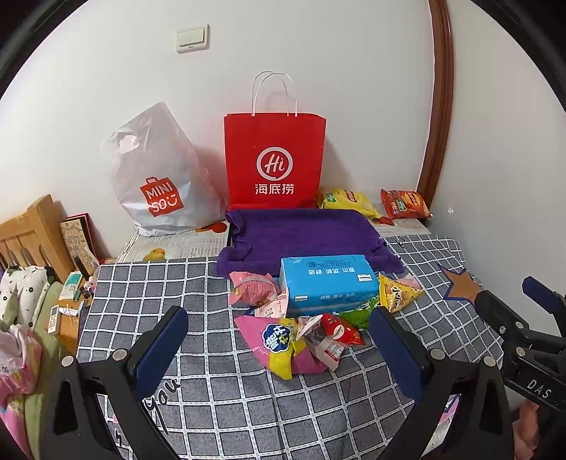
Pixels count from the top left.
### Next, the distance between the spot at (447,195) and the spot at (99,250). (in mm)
approx. 1346 millimetres

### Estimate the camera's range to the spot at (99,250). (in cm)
approx. 66.2 centimetres

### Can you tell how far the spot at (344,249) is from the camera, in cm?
approx. 48.1 centimetres

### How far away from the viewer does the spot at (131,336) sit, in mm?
approx. 274 millimetres

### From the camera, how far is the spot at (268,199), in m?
approx. 0.541 metres

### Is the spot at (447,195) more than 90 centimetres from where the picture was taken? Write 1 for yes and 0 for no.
0

